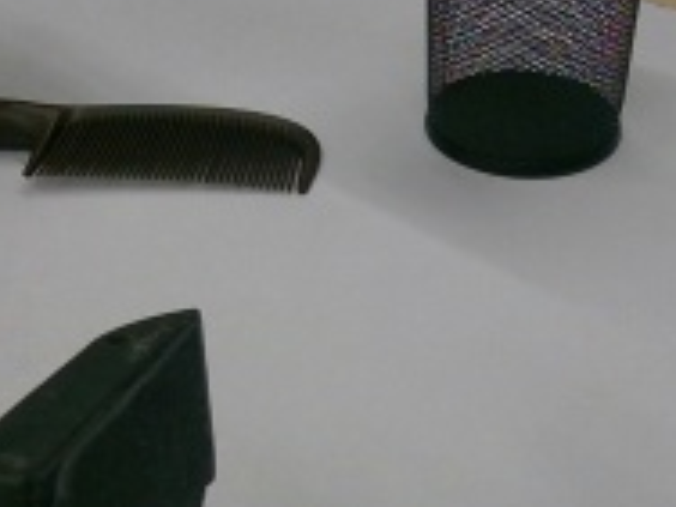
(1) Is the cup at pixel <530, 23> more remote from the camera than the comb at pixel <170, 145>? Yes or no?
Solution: No
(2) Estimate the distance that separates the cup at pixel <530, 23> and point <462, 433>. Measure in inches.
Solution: 5.6
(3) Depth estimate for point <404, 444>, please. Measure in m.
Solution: 0.205
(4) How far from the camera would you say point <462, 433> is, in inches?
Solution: 8.1
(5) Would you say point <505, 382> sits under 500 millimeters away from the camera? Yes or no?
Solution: Yes
